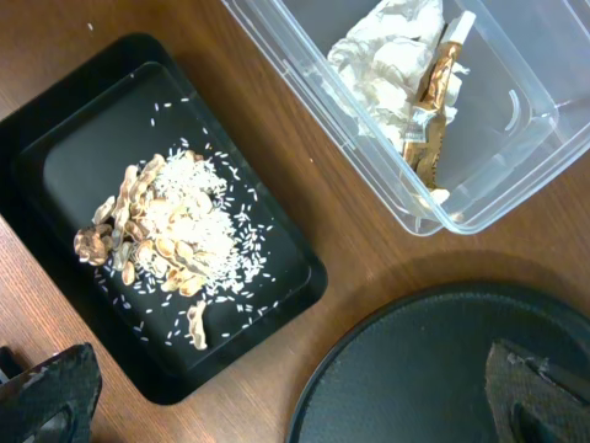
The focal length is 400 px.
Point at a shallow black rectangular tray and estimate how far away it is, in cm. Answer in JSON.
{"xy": [51, 159], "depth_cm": 35.8}
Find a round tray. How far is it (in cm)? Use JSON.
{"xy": [395, 388], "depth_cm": 38.6}
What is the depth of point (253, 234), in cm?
37.1
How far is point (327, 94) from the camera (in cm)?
35.7
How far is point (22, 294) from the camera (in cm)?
36.1
